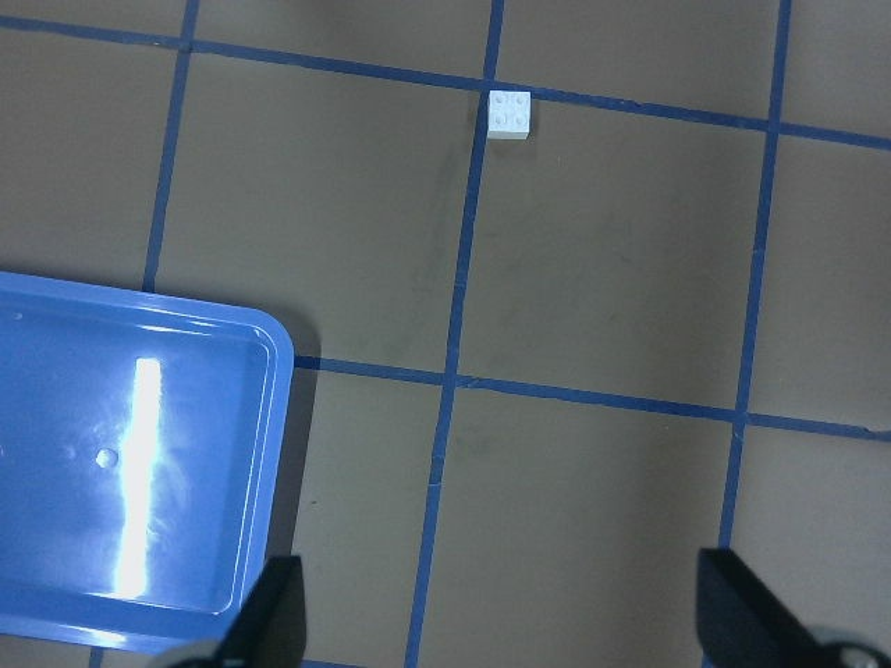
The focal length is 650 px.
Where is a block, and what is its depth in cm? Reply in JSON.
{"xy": [508, 105], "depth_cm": 50.4}
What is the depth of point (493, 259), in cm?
52.1
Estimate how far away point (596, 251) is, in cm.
52.4
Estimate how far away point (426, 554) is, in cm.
51.6
